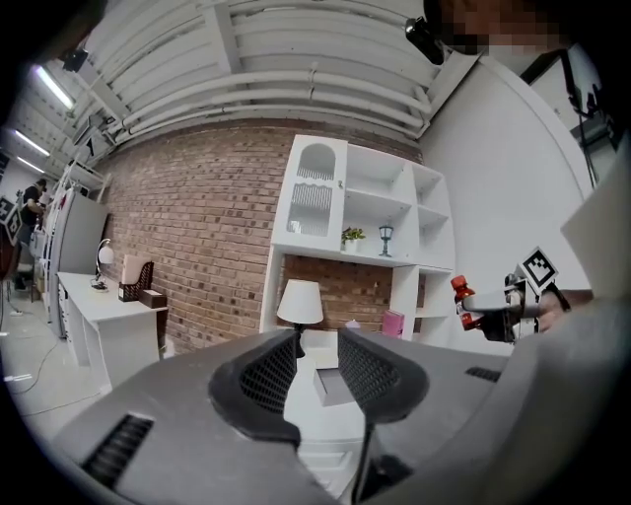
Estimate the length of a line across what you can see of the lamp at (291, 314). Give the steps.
True size ~ 17.0 cm
Endpoints: (278, 310), (316, 322)
Size in the image = sqrt((316 - 278)**2 + (322 - 310)**2) = 40 px
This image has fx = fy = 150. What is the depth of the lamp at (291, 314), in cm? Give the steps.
Depth = focal length * true size / size in the image = 150 * 17.0 / 40 = 63.8 cm
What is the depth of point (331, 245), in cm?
62.5
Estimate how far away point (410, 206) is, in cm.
71.7
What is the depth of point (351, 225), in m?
0.909
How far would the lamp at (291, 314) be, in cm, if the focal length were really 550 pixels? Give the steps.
Depth = focal length * true size / size in the image = 550 * 17.0 / 40 = 233.8 cm
